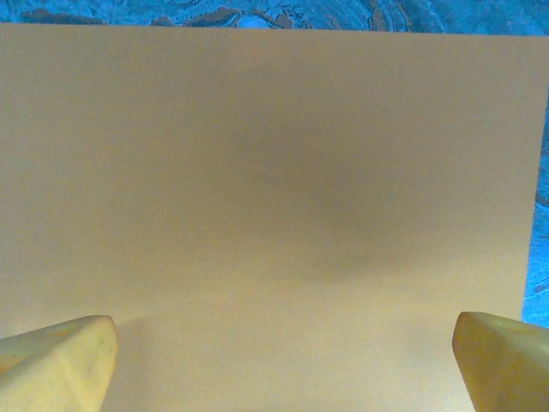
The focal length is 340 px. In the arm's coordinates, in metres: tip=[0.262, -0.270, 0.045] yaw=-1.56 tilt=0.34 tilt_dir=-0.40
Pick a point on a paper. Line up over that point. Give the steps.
Paper: pixel (285, 218)
Where the gripper would land: (271, 291)
Error right in the picture ≈ 0.005 m
Error up in the picture ≈ 0.027 m
Picture right, in the arm's axes = (cos(yaw), sin(yaw)) = (cos(-1.56), sin(-1.56)) = (0.011, -1.000)
Picture up, in the arm's axes = (-sin(yaw), cos(yaw)) = (1.000, 0.011)
Move = error right × picture right + error up × picture up = 0.005 × (0.011, -1.000) + 0.027 × (1.000, 0.011) = (0.027, -0.005) m
Target = tip + move = (0.262, -0.270) + (0.027, -0.005) = (0.289, -0.275) m
Length of the move = √(0.027² + (-0.005)²) = 0.027 m
Lined up to begin with (within 0.02 m)? 0.027 ≥ 0.02, so no
